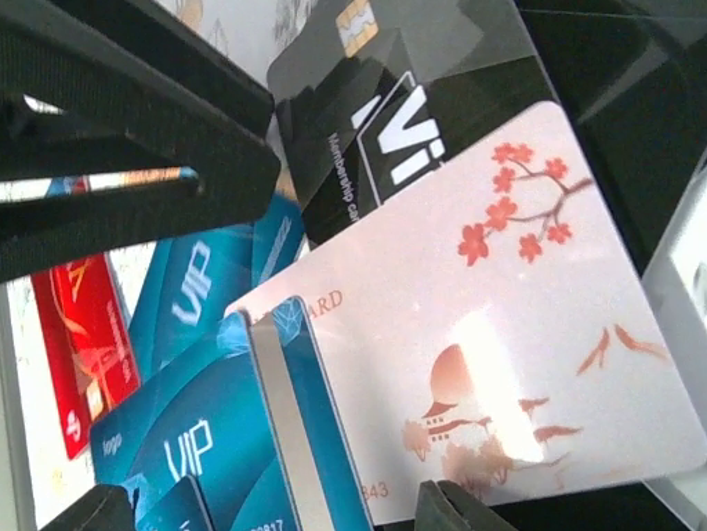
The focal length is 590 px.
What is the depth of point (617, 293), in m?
0.08
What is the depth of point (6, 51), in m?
0.08
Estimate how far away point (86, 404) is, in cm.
19.6
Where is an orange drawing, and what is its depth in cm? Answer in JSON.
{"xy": [514, 154], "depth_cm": 9.1}
